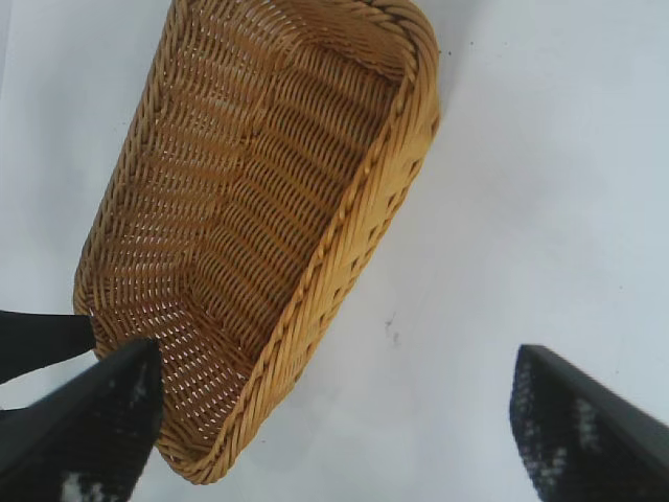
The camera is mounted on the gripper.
what is distance between point 195,297 and point 272,382
Use cm. 15
Could you estimate how far point 272,382 is from the camera? Use cm. 28
Camera distance of point 40,121? Use cm. 54
How far into the scene is point 497,411, counting from the camera? Use cm. 28
Please tell me the depth of point 200,196 as seen from the camera. Use cm. 38
